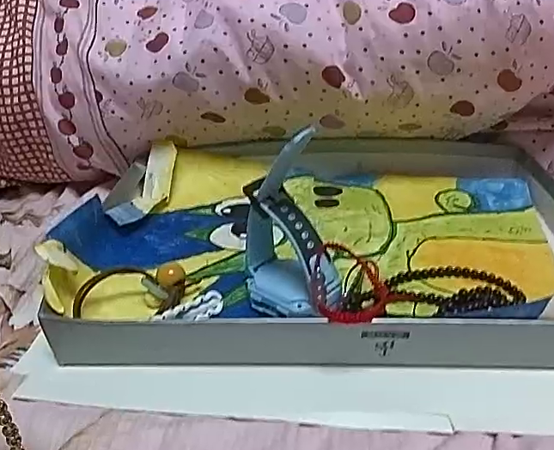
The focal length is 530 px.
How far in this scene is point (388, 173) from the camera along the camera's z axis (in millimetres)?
459

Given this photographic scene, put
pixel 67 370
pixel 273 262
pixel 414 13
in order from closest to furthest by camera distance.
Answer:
1. pixel 67 370
2. pixel 273 262
3. pixel 414 13

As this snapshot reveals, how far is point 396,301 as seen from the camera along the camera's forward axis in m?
0.304

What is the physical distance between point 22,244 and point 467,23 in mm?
396

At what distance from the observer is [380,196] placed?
427mm

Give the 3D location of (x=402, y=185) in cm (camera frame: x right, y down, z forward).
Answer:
(10.6, -3.8, 44.0)

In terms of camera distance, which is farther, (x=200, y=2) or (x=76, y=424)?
(x=200, y=2)

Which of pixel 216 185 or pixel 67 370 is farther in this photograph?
pixel 216 185

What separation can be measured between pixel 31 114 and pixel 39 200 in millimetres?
99

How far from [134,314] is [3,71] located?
289mm

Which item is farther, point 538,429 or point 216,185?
point 216,185

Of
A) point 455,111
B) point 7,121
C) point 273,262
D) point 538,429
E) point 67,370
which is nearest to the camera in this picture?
point 538,429

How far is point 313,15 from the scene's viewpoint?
1.235 feet

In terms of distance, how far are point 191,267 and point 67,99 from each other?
7.80 inches

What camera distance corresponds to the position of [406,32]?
360 mm

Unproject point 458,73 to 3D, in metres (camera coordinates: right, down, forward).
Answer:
(0.138, -0.118, 0.370)

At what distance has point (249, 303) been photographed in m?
0.311

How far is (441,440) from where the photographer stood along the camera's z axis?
8.45 inches

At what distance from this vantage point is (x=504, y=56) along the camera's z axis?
0.353 m

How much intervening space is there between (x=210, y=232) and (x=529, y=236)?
243 millimetres

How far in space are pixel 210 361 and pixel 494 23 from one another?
0.307 m

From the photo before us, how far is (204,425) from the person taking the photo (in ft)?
0.742

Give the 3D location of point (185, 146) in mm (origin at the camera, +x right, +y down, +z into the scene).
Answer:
(-76, -70, 458)
